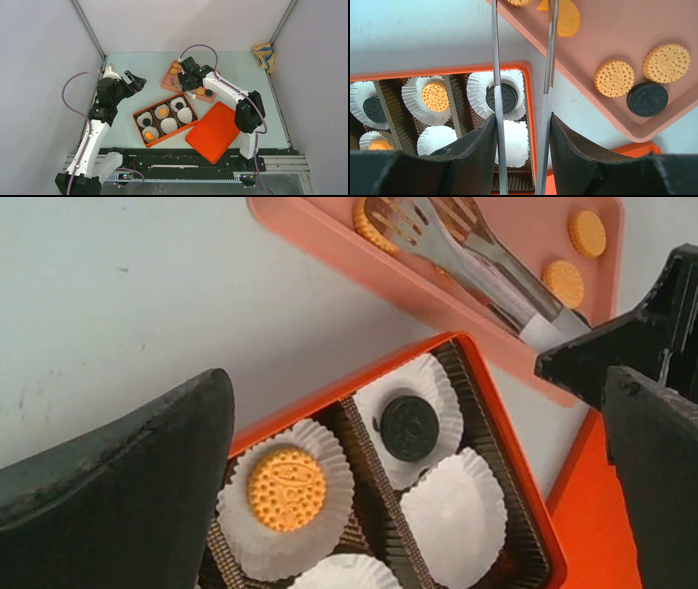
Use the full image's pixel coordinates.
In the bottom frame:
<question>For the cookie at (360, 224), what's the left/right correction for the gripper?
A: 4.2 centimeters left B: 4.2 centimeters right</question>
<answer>A</answer>
